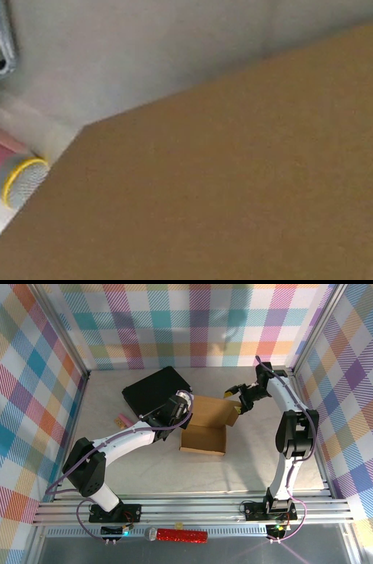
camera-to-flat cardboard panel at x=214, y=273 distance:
15.4 centimetres.
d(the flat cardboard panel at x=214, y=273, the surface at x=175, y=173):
5.8 centimetres.
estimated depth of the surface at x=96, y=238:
20.6 centimetres.
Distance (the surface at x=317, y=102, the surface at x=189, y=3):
9.2 centimetres.
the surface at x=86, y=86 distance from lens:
35.7 centimetres.
